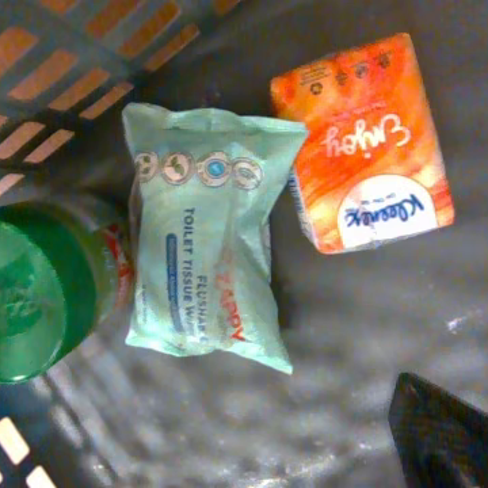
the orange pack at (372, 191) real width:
5.5 cm
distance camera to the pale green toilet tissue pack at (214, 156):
18.0 cm
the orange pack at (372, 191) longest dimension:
7.8 cm
